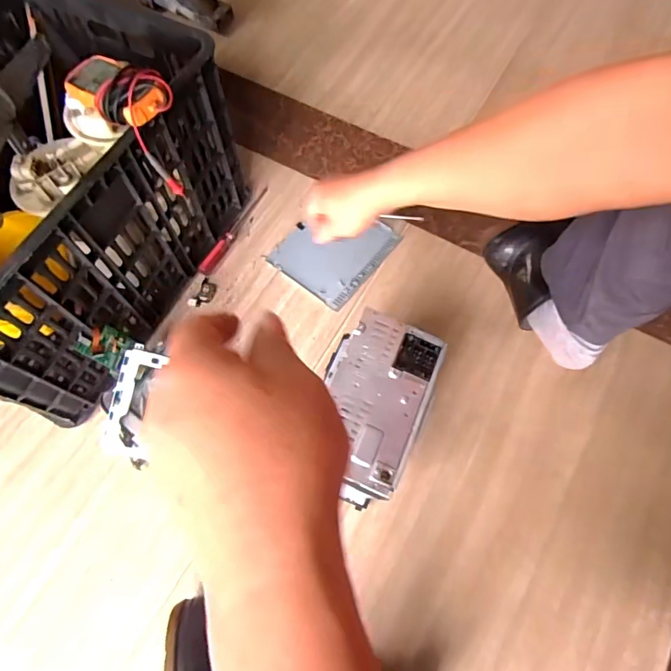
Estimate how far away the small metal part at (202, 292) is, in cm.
74.0
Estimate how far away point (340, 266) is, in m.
0.77
